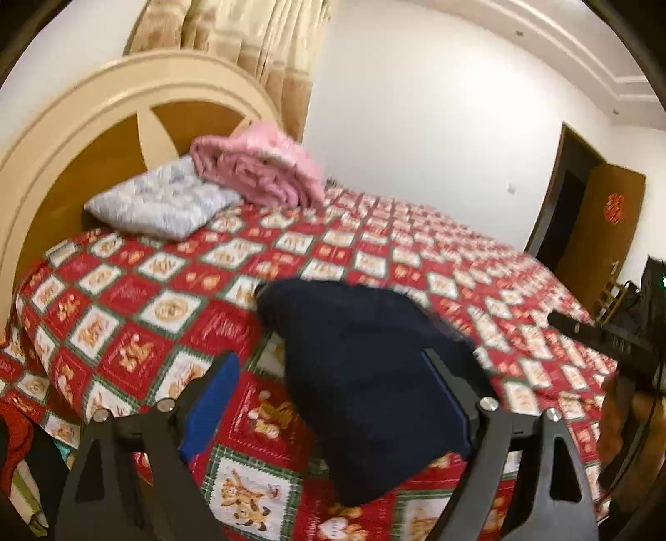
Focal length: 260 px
For the grey pillow at 162,204 versus the bed at 437,246, the deeper object is the bed.
The distance from the folded navy sweater at 366,375 to the folded pink blanket at 258,171 is 774 millimetres.
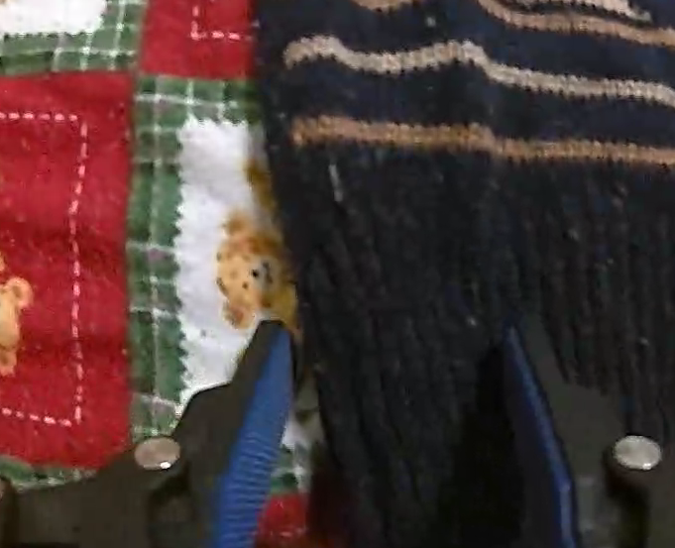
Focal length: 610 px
For the point at 165,528 versus the point at 226,277, the deeper object is the point at 226,277.
The distance from the point at 414,447 to the point at 165,528 is 52 millimetres.
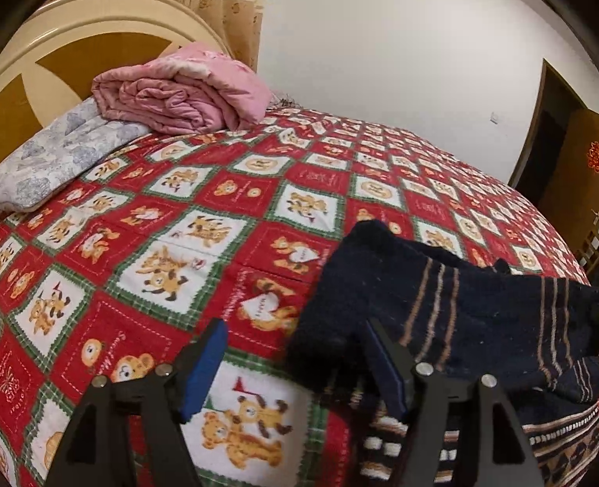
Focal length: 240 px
For the folded pink blanket at 183,94 versus the bedspread at 183,247, the deeper object is the folded pink blanket.
The distance from the folded pink blanket at 183,94 to the bedspread at 183,247 is 528 millimetres.
